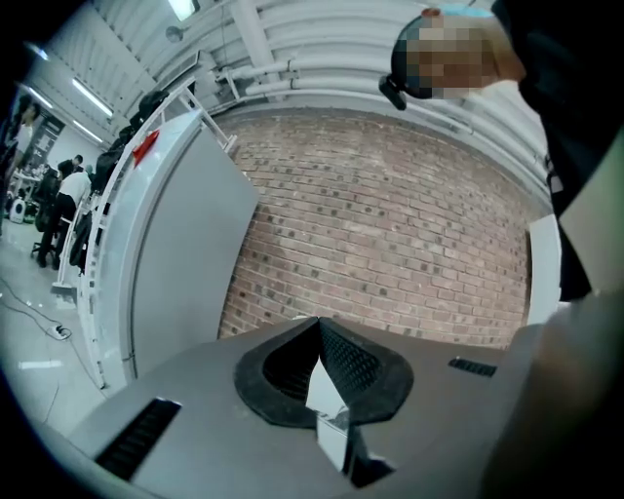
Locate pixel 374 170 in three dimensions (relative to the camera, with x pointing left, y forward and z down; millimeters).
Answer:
(-368, 817, -479)

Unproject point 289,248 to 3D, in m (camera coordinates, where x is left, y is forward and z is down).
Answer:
(0.142, 0.787, 0.005)

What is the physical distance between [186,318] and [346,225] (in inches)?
34.21

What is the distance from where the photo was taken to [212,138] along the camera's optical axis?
388 mm

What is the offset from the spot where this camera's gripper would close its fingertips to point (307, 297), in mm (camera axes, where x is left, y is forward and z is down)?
(48, 611, 203)

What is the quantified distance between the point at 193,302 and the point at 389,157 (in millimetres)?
1342

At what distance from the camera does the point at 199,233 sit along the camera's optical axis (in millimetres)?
474

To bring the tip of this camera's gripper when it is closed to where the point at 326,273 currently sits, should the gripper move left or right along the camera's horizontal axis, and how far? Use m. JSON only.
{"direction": "right", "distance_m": 0.046}

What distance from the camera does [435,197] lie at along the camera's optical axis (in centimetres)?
73.2

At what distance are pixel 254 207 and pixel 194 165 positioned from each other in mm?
417

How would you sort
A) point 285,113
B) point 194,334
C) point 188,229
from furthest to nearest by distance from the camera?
point 285,113
point 194,334
point 188,229

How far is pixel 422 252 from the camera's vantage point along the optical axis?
2.243 feet

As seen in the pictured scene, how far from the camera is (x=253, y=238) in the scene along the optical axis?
828 millimetres

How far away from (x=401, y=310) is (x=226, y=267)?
0.900m

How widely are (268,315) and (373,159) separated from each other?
1132mm

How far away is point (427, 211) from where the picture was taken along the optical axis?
0.723 meters

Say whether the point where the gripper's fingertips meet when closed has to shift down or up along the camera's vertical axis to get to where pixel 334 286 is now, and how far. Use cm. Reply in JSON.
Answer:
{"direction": "down", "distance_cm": 14.1}

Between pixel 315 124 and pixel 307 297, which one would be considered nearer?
pixel 307 297

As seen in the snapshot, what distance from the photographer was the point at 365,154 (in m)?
0.850

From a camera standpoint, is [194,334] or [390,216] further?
[390,216]

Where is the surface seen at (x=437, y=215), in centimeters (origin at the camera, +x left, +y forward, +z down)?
(-71.3, 70.9, -18.4)

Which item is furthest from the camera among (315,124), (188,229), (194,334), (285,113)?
(285,113)

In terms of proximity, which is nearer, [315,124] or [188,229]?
[188,229]

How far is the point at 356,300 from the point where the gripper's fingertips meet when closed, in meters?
0.643

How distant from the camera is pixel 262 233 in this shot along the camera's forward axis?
2.713 ft

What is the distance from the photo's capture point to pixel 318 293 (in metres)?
0.718

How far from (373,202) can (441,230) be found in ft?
1.411
